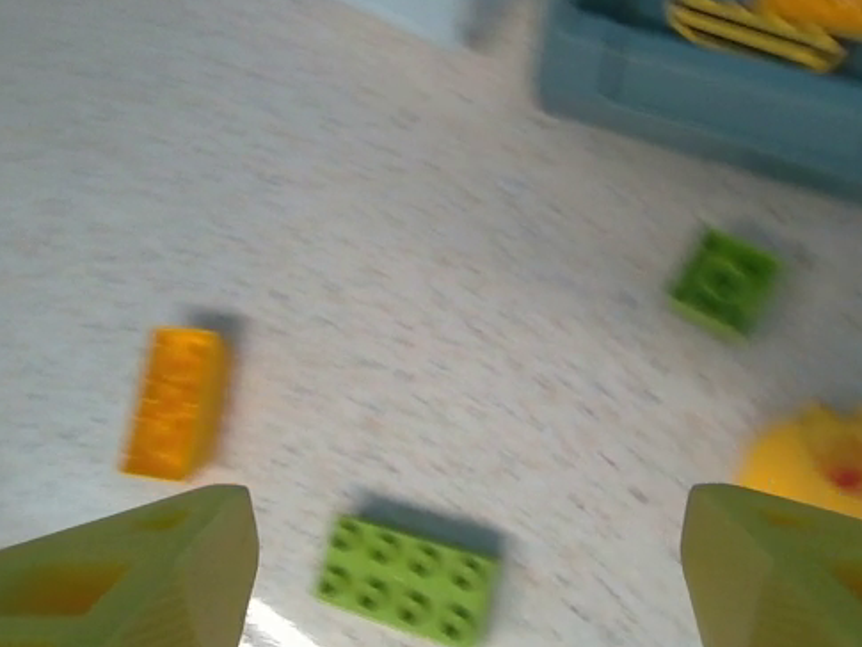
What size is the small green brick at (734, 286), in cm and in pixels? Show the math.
Actual size ≈ 3.2 cm
Endpoints: (684, 261), (767, 303)
Apparent size = √((767 − 684)² + (303 − 261)²) = 93 px
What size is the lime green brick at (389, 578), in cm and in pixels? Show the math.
Actual size ≈ 6.3 cm
Endpoints: (325, 559), (487, 608)
Apparent size = √((487 − 325)² + (608 − 559)²) = 169 px
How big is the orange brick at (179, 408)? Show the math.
Actual size ≈ 6.4 cm
Endpoints: (166, 479), (196, 328)
Apparent size = √((196 − 166)² + (479 − 328)²) = 154 px
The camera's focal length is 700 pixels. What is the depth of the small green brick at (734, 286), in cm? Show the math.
Distance from the camera = focal length × actual size ÷ apparent size = 700 × 3.2 ÷ 93 = 24.1 cm
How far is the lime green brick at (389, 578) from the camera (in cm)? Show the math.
Distance from the camera = focal length × actual size ÷ apparent size = 700 × 6.3 ÷ 169 = 26.1 cm
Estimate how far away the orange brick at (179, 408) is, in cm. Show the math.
Distance from the camera = focal length × actual size ÷ apparent size = 700 × 6.4 ÷ 154 = 29.1 cm
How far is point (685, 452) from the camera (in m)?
0.26
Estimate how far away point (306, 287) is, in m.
0.32
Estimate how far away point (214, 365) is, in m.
0.30
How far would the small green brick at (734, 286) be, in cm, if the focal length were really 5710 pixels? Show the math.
Distance from the camera = focal length × actual size ÷ apparent size = 5710 × 3.2 ÷ 93 = 196.5 cm
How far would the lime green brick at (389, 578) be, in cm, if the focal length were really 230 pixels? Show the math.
Distance from the camera = focal length × actual size ÷ apparent size = 230 × 6.3 ÷ 169 = 8.6 cm
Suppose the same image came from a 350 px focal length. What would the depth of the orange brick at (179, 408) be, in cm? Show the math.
Distance from the camera = focal length × actual size ÷ apparent size = 350 × 6.4 ÷ 154 = 14.5 cm
